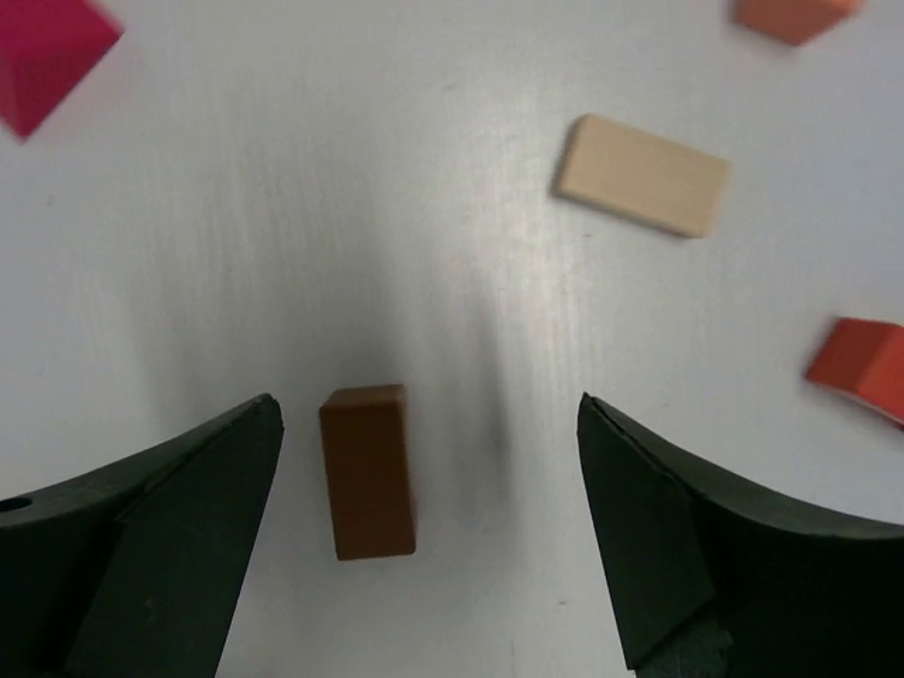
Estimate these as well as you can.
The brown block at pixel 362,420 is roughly 29 mm across.
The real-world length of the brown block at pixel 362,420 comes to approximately 62 mm.
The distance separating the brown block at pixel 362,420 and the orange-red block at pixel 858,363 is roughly 188 mm.
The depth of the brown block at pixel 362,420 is 198 mm.
